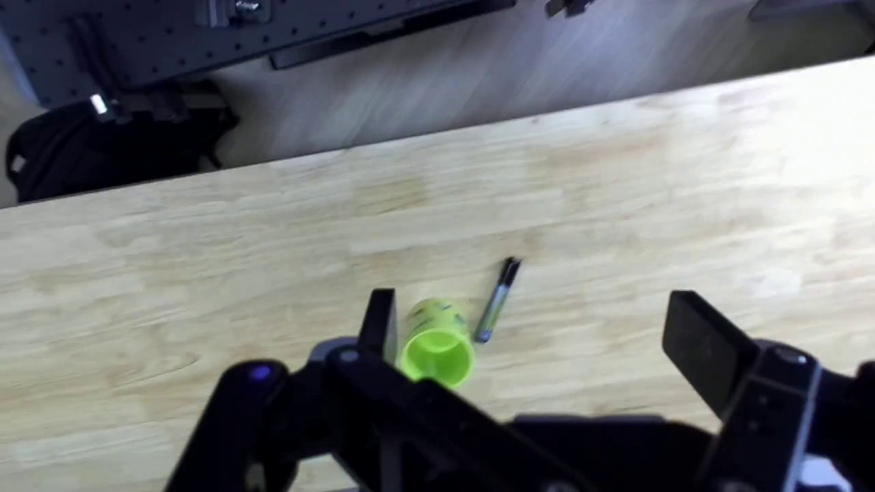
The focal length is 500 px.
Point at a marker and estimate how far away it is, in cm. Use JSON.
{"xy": [496, 301], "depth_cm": 66.7}
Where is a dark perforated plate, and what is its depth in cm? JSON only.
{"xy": [158, 41], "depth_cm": 49.8}
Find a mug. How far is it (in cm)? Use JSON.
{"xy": [437, 356], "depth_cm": 67.9}
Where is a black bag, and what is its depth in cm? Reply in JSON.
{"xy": [124, 139], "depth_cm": 92.0}
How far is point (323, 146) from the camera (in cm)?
132.0
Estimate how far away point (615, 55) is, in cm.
126.5
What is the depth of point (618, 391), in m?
0.727
